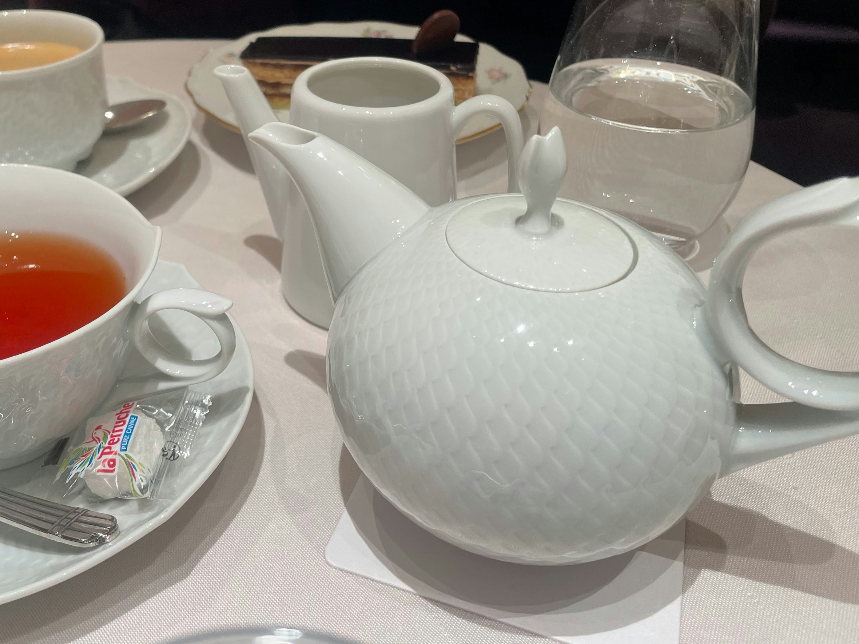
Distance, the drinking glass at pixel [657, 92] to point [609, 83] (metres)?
0.016

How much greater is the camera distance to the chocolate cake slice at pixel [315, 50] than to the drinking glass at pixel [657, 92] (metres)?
0.102

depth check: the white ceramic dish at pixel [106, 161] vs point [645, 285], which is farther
white ceramic dish at pixel [106, 161]

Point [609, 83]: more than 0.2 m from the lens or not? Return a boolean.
True

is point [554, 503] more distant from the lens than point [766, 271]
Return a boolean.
False

